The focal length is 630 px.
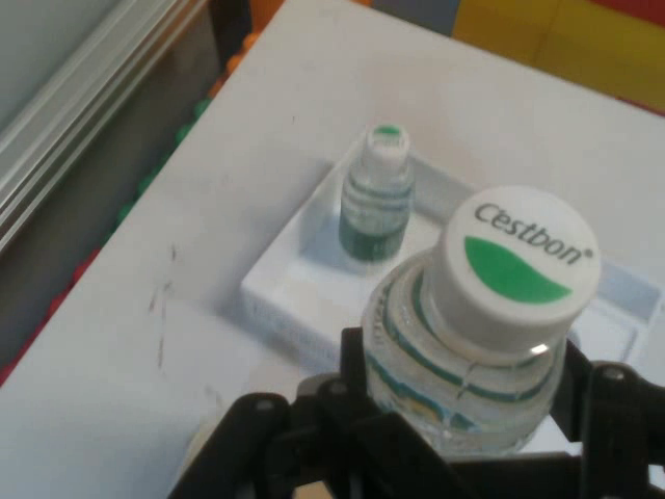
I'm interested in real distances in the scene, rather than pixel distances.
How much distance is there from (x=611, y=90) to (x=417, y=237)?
695 mm

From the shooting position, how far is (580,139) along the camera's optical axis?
0.697 meters

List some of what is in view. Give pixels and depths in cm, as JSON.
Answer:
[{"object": "white box", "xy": [281, 281], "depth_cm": 60.5}, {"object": "held bottle", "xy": [499, 313], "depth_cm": 11.8}]

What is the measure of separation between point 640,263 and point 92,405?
536 millimetres

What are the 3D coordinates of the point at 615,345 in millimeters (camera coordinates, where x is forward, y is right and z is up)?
(544, 242, -83)

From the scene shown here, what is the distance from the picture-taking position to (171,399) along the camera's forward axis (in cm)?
55.5

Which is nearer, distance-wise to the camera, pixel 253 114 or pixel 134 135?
pixel 253 114

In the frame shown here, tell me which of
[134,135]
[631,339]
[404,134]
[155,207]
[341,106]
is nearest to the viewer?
[404,134]

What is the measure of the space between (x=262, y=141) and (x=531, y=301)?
0.589 metres

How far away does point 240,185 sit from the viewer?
656mm

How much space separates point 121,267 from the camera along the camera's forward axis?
1.999 ft

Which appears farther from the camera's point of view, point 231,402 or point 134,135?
point 134,135

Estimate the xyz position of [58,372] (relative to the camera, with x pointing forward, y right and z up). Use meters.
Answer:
(0.562, -0.243, -0.110)

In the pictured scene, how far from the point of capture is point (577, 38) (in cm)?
108.1

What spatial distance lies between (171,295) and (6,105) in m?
0.312

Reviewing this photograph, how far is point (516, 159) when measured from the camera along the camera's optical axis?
684mm

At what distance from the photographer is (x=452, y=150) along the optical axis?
68.6cm

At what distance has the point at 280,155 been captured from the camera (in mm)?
675
